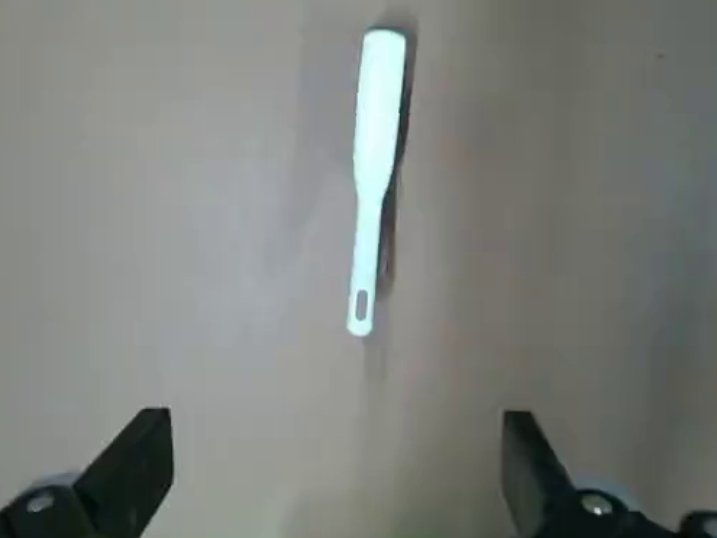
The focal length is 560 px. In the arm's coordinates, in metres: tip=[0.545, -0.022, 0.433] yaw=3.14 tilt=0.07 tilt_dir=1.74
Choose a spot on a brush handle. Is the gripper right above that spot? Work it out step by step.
Brush handle: pixel (362, 287)
Spot straight below the gripper: (363, 212)
Gap right in the picture: about -0.002 m
Gap up in the picture: about -0.068 m
Picture right, in the arm's axes = (cos(yaw), sin(yaw)) = (cos(3.14), sin(3.14)) = (-1.000, 0.002)
Picture up, in the arm's axes = (-sin(yaw), cos(yaw)) = (-0.002, -1.000)
Move = gap right * picture right + gap up * picture up = -0.002 * (-1.000, 0.002) + (-0.068) * (-0.002, -1.000) = (0.002, 0.068) m
New position = tip + move = (0.545, -0.022) + (0.002, 0.068) = (0.547, 0.046) m
Distance to move = sqrt(0.002^2 + 0.068^2) = 0.068 m
Lined up (within 0.02 m)? 0.068 >= 0.02, so no
